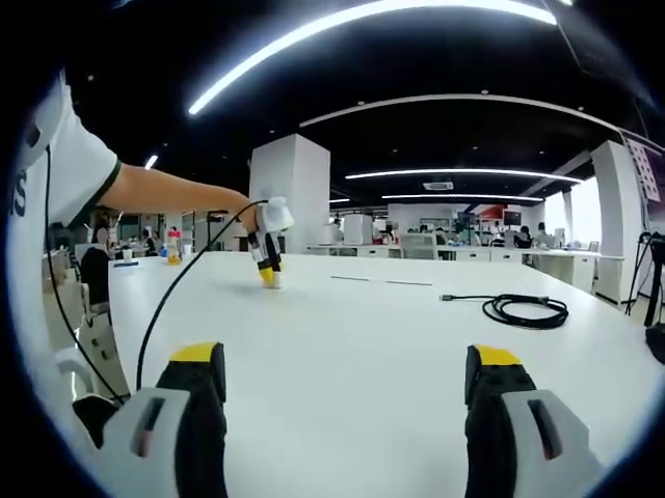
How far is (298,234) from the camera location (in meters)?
3.372

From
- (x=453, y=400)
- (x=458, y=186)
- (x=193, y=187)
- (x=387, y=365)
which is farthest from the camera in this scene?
(x=458, y=186)

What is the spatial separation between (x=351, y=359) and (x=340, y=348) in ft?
0.094

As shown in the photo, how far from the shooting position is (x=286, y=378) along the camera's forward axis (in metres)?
0.169

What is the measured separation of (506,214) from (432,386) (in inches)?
231.86

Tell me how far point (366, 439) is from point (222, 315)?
11.73 inches

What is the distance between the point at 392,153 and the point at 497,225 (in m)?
3.726

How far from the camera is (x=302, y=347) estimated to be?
0.761 ft

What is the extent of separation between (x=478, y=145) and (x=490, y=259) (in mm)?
2706

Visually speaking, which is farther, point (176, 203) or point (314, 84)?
point (314, 84)

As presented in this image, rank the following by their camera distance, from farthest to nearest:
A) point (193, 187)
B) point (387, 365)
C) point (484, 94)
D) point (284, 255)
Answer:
point (484, 94) → point (284, 255) → point (193, 187) → point (387, 365)

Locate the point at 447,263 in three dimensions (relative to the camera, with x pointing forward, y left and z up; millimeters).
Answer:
(958, -487, -45)

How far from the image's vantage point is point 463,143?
339.7cm

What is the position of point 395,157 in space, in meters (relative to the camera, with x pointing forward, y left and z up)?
(4.429, -1.125, 2.135)

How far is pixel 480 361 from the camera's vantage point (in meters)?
0.081

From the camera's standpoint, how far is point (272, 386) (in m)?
0.154

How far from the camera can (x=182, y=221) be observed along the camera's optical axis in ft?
19.739

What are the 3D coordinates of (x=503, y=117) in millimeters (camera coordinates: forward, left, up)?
(2244, -2491, 2134)

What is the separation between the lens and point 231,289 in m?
0.479

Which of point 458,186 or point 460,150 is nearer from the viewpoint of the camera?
point 460,150

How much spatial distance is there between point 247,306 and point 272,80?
2.813 m

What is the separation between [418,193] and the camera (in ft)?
17.861
